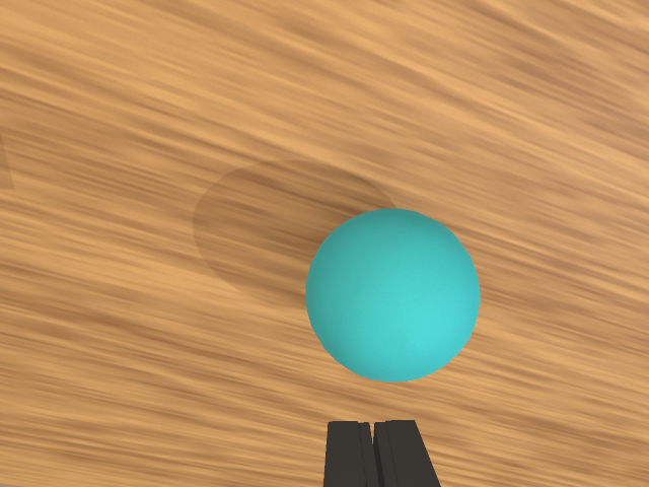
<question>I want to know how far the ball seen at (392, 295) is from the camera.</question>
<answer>17.0 cm</answer>
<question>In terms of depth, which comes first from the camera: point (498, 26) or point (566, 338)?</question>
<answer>Point (498, 26)</answer>
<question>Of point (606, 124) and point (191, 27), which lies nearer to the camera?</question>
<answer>Point (191, 27)</answer>
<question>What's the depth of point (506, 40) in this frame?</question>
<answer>19.8 cm</answer>
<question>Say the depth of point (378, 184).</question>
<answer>21.9 cm</answer>
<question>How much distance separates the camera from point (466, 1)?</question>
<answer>19.1 cm</answer>
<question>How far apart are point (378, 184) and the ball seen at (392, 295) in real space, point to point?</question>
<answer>6.4 cm</answer>
